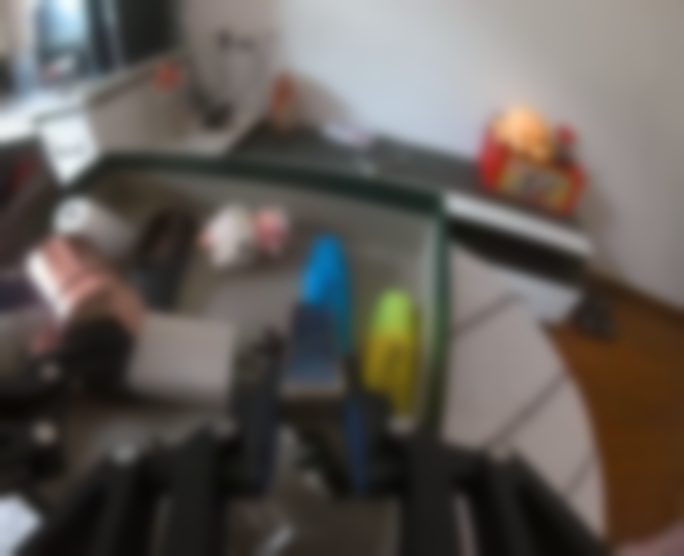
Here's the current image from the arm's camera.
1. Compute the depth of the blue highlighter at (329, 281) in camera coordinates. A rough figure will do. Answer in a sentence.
The distance from the camera to the blue highlighter at (329, 281) is 7 inches.
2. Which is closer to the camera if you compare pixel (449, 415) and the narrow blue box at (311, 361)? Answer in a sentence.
Between pixel (449, 415) and the narrow blue box at (311, 361), the lens is nearest to the narrow blue box at (311, 361).
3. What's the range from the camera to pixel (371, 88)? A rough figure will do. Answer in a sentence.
The distance from the camera to pixel (371, 88) comes out to 37 inches.
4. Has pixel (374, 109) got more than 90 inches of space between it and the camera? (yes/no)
no
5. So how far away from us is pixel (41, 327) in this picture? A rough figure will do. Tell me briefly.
Pixel (41, 327) sits 5 inches from the camera.
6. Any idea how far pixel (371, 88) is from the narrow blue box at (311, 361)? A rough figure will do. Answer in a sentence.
The 3D distance between pixel (371, 88) and the narrow blue box at (311, 361) comes to 41 inches.
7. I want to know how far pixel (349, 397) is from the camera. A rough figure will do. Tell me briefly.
In camera coordinates, pixel (349, 397) has a depth of 4 inches.
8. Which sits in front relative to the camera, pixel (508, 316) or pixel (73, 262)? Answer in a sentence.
Comparing how far pixel (508, 316) and pixel (73, 262) are from the camera, the nearer is pixel (73, 262).
